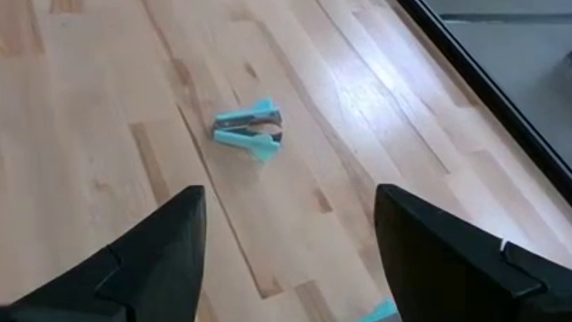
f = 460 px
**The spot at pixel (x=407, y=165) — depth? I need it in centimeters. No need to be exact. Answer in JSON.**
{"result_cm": 44}

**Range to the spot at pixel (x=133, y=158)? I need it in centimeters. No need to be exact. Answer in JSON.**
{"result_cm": 33}

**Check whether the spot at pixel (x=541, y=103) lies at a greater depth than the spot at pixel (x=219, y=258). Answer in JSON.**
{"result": true}

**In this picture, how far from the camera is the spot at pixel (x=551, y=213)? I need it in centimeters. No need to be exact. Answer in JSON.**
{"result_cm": 47}

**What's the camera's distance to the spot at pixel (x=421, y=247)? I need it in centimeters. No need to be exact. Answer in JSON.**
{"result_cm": 9}

